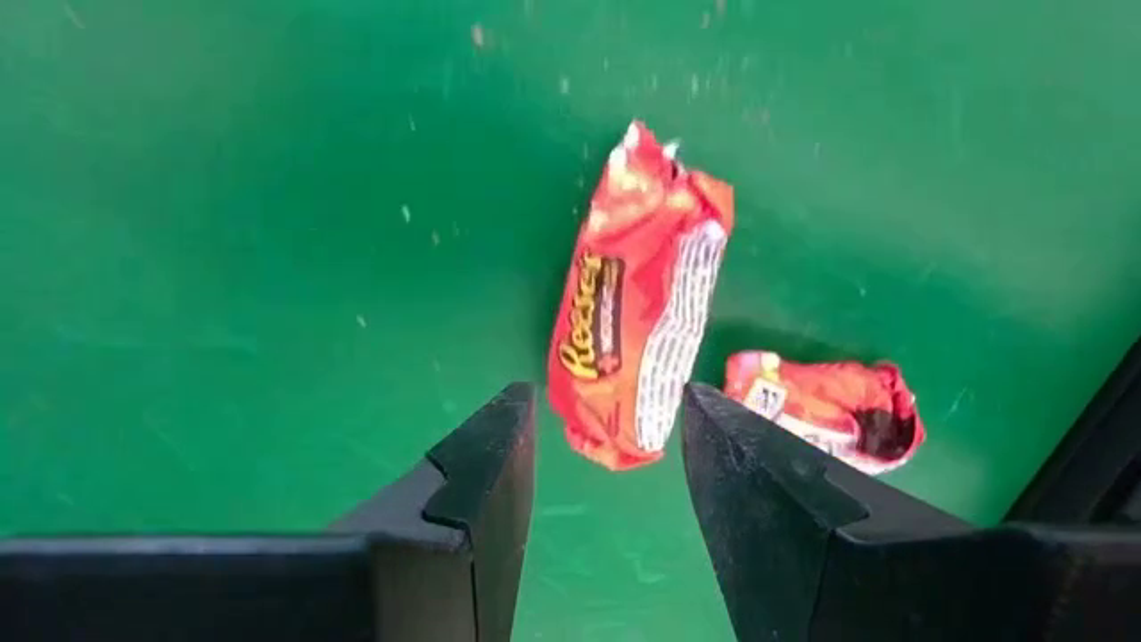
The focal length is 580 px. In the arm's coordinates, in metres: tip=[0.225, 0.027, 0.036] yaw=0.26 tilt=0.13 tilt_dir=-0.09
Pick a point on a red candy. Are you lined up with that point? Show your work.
Red candy: at (824, 402)
Going straight down, the gripper lands at: (601, 352)
Gap right in the image ~ 0.060 m
Gap up in the image ~ -0.019 m
Image right, in the arm's axes = (cos(yaw), sin(yaw)) = (cos(0.26), sin(0.26)) = (0.966, 0.257)
Image up, in the arm's axes = (-sin(yaw), cos(yaw)) = (-0.257, 0.966)
Move = gap right * image right + gap up * image up = 0.060 * (0.966, 0.257) + (-0.019) * (-0.257, 0.966) = (0.063, -0.003) m
Target = tip + move = (0.225, 0.027) + (0.063, -0.003) = (0.288, 0.024) m
Length of the move = sqrt(0.063**2 + (-0.003)**2) = 0.063 m
Lined up (within 0.02 m)? 0.063 >= 0.02, so no
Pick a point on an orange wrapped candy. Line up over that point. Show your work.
Orange wrapped candy: at (632, 348)
Going straight down, the gripper lands at: (601, 352)
Gap right in the image ~ 0.007 m
Gap up in the image ~ 0.001 m
Image right, in the arm's axes = (cos(yaw), sin(yaw)) = (cos(0.26), sin(0.26)) = (0.966, 0.257)
Image up, in the arm's axes = (-sin(yaw), cos(yaw)) = (-0.257, 0.966)
Move = gap right * image right + gap up * image up = 0.007 * (0.966, 0.257) + 0.001 * (-0.257, 0.966) = (0.007, 0.003) m
Target = tip + move = (0.225, 0.027) + (0.007, 0.003) = (0.232, 0.030) m
Length of the move = sqrt(0.007**2 + 0.003**2) = 0.008 m
Lined up already (within 0.02 m)? 0.008 < 0.02, so yes
